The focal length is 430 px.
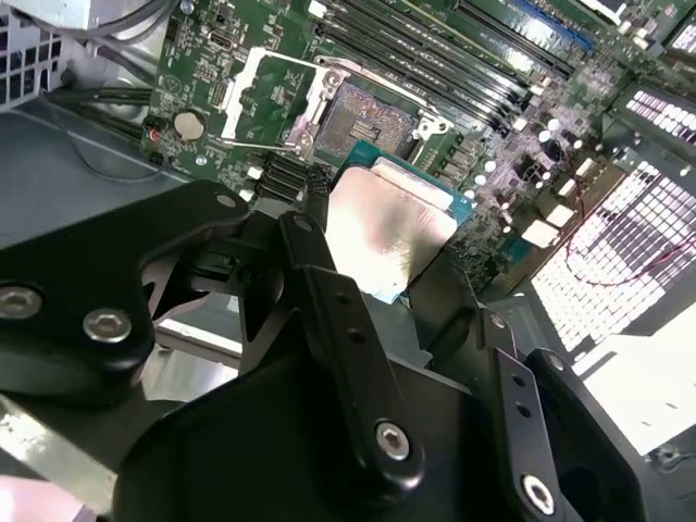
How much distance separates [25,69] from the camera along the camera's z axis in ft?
0.84

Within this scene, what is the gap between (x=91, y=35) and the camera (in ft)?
0.69

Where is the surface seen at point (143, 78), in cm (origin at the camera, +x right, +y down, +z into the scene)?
(-14.3, -12.7, 30.1)

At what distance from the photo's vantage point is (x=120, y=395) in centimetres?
6.2

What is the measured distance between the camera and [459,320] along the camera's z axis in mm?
127

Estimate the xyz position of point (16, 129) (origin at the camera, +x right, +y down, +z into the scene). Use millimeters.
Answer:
(-217, -85, 282)

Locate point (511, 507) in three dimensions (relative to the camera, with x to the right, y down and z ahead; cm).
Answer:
(2.4, 3.7, 6.3)

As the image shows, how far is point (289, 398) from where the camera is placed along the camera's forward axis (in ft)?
0.23

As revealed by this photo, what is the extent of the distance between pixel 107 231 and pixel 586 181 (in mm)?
319

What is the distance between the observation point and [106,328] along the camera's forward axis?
6.2 cm

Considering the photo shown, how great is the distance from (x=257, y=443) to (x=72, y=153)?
302 millimetres

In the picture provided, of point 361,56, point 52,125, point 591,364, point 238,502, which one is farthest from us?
point 52,125

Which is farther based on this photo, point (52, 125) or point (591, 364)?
point (52, 125)

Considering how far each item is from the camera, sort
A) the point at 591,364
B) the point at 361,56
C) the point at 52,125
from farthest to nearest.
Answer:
the point at 52,125 > the point at 361,56 > the point at 591,364

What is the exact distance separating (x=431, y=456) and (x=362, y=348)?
0.068 ft

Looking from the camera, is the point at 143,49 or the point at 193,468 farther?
the point at 143,49

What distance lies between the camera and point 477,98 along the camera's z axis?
0.29 m

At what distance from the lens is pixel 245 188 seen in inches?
12.56

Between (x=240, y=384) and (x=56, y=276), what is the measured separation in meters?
0.03

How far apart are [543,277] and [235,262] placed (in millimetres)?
280

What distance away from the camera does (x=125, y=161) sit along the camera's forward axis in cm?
30.9

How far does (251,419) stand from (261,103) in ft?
0.89

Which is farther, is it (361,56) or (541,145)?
(541,145)
